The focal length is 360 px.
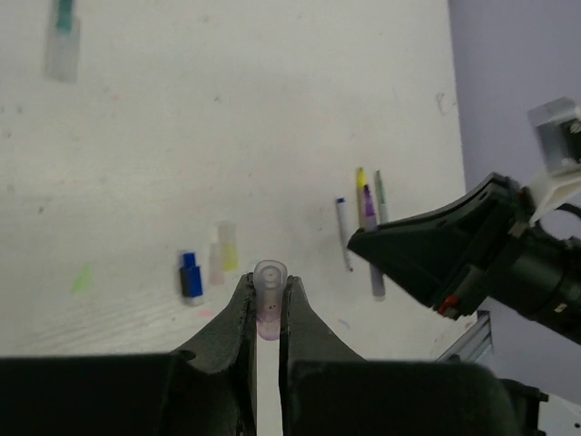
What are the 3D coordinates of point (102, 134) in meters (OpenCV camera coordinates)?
(-0.129, -0.057, 0.234)

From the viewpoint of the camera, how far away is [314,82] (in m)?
0.394

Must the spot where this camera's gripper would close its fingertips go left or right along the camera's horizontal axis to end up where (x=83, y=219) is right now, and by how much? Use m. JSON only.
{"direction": "left", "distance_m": 0.128}

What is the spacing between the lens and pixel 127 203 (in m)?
0.244

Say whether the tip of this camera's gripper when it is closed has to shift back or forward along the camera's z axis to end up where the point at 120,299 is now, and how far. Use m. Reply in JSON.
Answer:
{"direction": "forward", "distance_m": 0.089}

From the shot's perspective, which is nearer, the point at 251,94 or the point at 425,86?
the point at 251,94

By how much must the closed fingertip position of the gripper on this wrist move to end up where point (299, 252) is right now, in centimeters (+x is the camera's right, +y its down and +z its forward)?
(1.1, 0.8, 21.4)

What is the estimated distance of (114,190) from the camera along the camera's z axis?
23.8 cm

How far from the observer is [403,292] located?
0.514 m

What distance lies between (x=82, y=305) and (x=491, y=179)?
0.954 ft

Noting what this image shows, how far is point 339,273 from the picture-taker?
409 millimetres

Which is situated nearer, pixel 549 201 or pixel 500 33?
pixel 549 201

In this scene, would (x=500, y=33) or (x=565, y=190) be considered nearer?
(x=565, y=190)

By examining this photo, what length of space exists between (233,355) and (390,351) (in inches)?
18.05

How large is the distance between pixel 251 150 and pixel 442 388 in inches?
12.11

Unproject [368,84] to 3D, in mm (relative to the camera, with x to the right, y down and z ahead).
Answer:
(96, -183, 473)

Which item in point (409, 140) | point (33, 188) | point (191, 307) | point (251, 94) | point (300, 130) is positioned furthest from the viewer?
point (409, 140)

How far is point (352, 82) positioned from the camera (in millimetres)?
447

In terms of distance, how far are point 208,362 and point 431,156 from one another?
0.610 m

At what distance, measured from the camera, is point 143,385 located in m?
0.032

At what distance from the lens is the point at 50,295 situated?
0.209 metres

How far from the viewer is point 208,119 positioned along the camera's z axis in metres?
0.293

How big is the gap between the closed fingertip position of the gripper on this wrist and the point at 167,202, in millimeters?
151

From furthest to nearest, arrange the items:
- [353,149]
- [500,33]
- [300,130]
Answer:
[500,33]
[353,149]
[300,130]

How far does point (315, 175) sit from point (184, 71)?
0.552 ft

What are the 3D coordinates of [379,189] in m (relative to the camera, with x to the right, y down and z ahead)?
(0.112, -0.042, 0.474)

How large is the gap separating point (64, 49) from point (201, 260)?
16.8 centimetres
